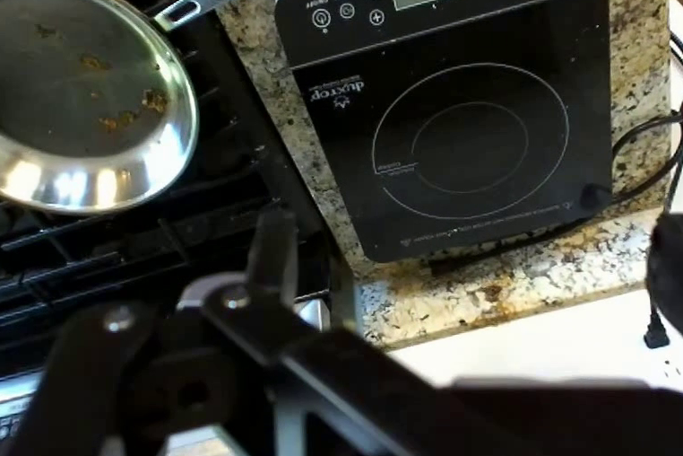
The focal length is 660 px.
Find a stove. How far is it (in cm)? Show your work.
Pixel: (446, 35)
Endpoints: (318, 135), (609, 49)
Apparent size = √((609 - 318)² + (135 - 49)²) = 303 px
Physical size ≈ 28.9 cm
Distance from the camera = focal length × physical size / apparent size = 660 × 28.9 / 303 = 63.0 cm
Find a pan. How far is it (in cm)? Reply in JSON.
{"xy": [40, 89], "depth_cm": 63.8}
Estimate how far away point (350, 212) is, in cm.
73.3
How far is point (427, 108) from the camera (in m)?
0.647
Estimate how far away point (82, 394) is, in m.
0.090
